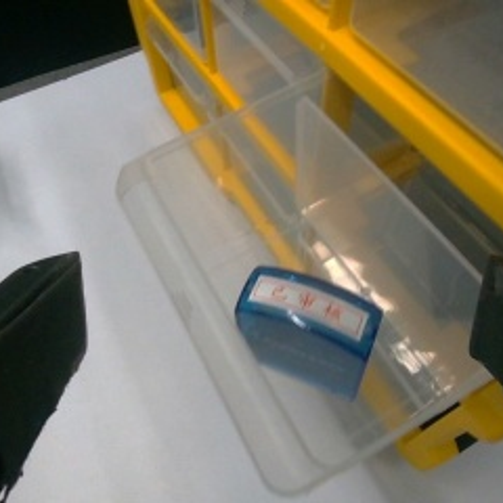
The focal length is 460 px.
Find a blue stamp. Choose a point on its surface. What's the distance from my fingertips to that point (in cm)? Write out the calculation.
Where the fingertips would meet: pixel (267, 277), depth ≈ 11.2 cm
Blue stamp: pixel (307, 332), depth ≈ 14.5 cm
Forward = object depth - fingertip depth = 14.5 - 11.2 = 3.3 cm
Right of the fingertips ≈ 1.5 cm
Down from the fingertips ≈ 1.9 cm
Straight-line distance = sqrt(forward^2 + right^2 + down^2) = sqrt(3.3^2 + 1.5^2 + 1.9^2) = 4.1 cm
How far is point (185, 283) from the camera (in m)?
0.13
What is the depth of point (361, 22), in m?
0.15
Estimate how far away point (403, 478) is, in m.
0.27
